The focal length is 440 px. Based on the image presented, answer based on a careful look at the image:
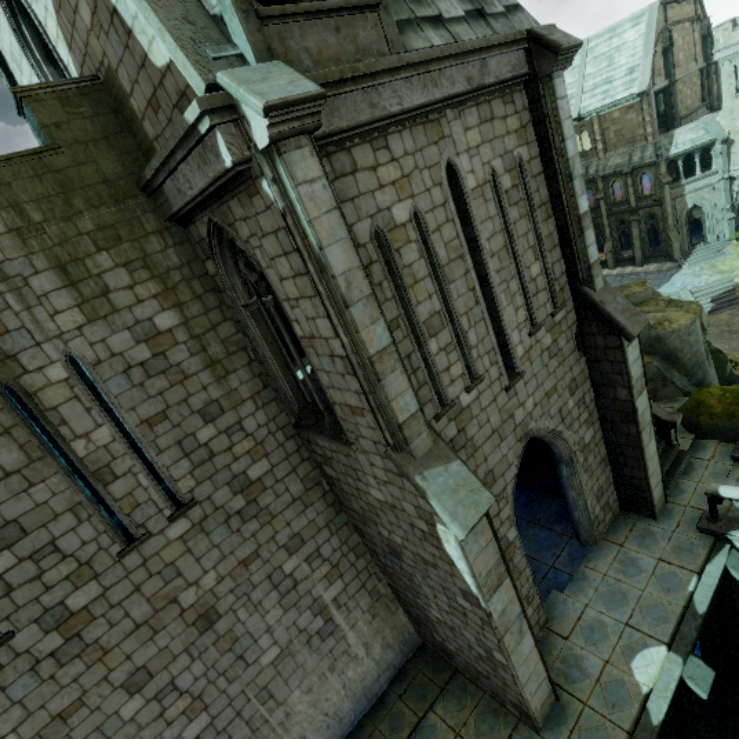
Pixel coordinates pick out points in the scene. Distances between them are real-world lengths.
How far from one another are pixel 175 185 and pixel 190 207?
37 cm

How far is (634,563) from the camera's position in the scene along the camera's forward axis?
11523 millimetres

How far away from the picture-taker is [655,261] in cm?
4039

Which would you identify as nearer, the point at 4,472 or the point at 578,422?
the point at 4,472

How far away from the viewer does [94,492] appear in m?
11.4

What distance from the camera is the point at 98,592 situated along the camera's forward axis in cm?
818

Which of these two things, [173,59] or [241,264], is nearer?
[173,59]

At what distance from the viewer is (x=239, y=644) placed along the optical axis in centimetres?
944

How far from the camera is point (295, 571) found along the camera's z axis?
1017 cm

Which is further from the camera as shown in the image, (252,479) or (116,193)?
(252,479)

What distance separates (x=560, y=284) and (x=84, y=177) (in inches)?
386

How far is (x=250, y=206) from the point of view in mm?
6372

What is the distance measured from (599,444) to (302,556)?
854 cm

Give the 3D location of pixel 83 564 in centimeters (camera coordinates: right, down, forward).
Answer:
(-501, 344, 806)

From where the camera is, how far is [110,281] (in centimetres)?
803

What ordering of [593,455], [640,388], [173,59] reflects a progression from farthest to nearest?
[593,455], [640,388], [173,59]

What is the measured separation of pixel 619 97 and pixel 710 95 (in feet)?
49.6

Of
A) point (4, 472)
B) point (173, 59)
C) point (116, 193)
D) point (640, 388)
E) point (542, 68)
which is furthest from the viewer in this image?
point (640, 388)

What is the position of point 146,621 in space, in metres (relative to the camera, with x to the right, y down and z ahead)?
(-4.18, 4.76, 8.57)

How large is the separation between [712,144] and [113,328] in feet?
154

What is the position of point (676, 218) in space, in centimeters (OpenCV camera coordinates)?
(2744, -1348, 3787)

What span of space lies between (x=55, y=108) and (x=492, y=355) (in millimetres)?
8673

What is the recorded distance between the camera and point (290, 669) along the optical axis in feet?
32.9
